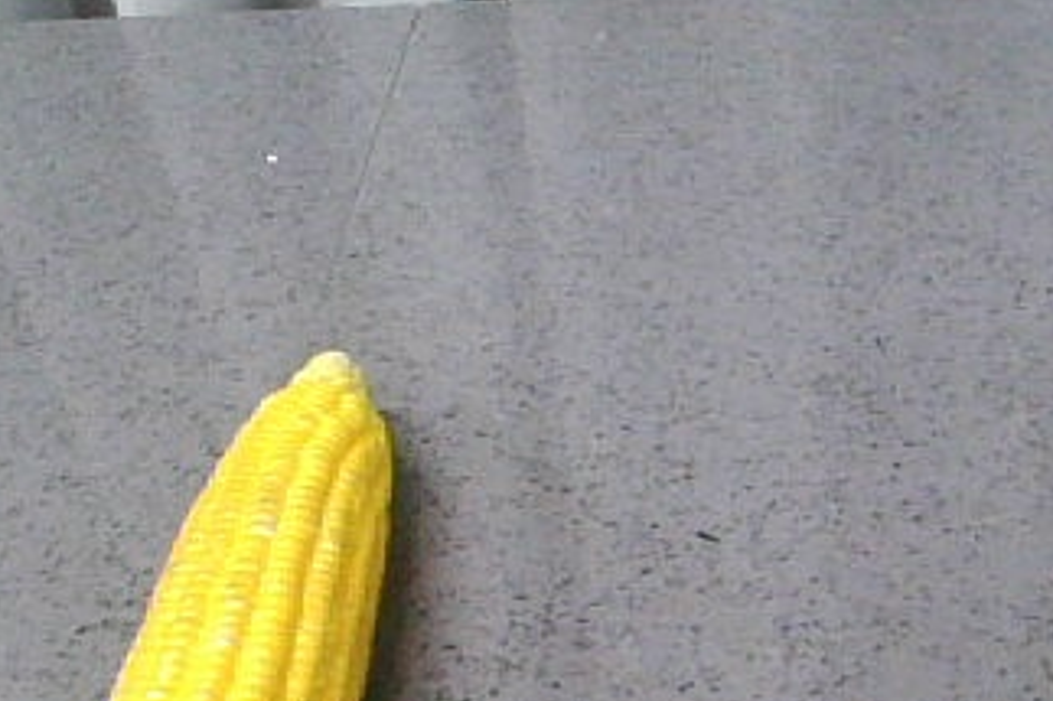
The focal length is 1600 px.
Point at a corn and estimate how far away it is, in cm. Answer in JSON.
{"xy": [249, 656], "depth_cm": 32.0}
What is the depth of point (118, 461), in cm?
45.4
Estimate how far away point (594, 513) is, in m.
0.424
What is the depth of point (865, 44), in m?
0.645
